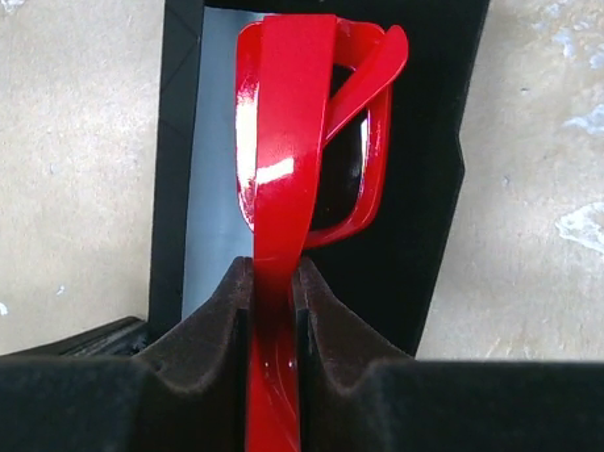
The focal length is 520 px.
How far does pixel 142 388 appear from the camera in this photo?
3.9 centimetres

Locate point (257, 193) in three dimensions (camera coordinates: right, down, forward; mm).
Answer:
(-11, -8, 127)

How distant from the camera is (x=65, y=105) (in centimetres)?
21.4

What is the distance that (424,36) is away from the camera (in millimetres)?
166

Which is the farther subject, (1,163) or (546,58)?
(1,163)

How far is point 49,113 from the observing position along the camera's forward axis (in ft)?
0.709

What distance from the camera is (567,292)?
0.199 metres

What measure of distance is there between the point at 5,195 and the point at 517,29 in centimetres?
22.4

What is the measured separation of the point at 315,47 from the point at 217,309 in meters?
0.064

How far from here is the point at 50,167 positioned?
0.223 meters

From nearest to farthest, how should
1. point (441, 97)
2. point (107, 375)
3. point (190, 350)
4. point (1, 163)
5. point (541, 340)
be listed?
point (107, 375)
point (190, 350)
point (441, 97)
point (541, 340)
point (1, 163)

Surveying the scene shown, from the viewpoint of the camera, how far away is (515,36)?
0.177m

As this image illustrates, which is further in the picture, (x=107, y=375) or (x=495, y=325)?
(x=495, y=325)

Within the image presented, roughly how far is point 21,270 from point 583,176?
244 millimetres

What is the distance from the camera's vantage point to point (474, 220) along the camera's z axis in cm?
19.7

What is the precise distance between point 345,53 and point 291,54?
1.7 centimetres

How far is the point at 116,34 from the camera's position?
0.660 ft

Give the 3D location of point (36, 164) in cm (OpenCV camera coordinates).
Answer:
(-11.9, -2.7, 22.4)

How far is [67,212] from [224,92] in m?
0.100

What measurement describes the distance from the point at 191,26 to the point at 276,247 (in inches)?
3.24

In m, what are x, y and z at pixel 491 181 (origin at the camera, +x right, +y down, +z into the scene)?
(0.069, -0.016, 0.192)

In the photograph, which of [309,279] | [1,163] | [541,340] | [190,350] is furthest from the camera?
[1,163]

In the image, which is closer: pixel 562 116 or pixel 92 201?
pixel 562 116
